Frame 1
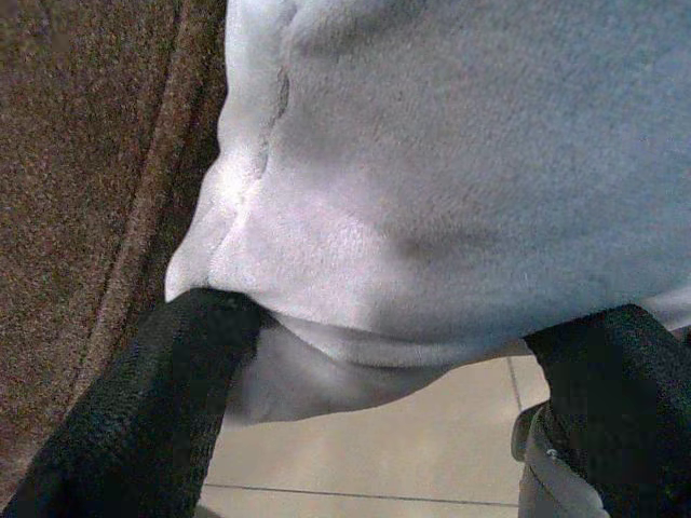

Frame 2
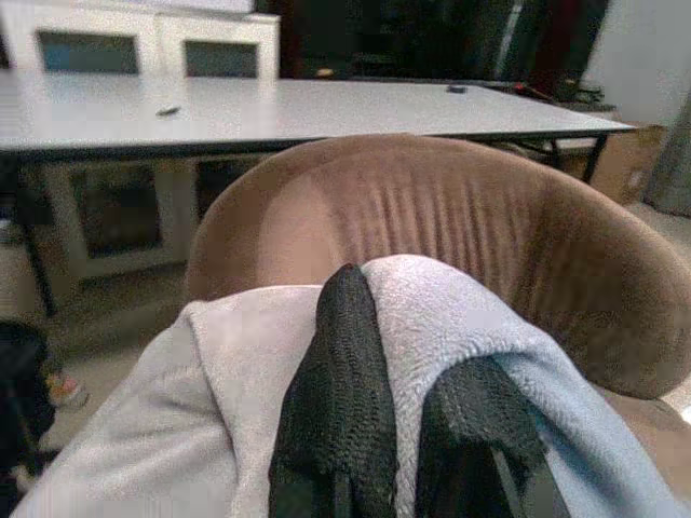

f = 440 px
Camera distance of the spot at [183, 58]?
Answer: About 130.2cm from the camera.
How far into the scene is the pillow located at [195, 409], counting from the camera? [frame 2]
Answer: It's roughly 11.0cm from the lens.
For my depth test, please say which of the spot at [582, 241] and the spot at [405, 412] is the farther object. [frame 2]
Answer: The farther one is the spot at [582, 241].
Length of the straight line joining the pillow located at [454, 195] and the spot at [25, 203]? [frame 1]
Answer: About 8.4cm.
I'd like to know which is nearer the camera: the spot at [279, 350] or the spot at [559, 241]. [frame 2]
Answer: Going with the spot at [279, 350].
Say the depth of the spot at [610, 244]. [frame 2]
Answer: About 77.0cm from the camera.
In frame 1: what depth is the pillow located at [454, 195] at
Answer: That's 6.0cm.
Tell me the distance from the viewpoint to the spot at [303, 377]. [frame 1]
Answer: 9.9cm or so.
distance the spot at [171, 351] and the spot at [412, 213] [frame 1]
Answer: Straight line: 4.3cm.
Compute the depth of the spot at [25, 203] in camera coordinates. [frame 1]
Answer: It's about 8.8cm away.
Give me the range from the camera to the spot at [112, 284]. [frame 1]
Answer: Its depth is about 9.8cm.
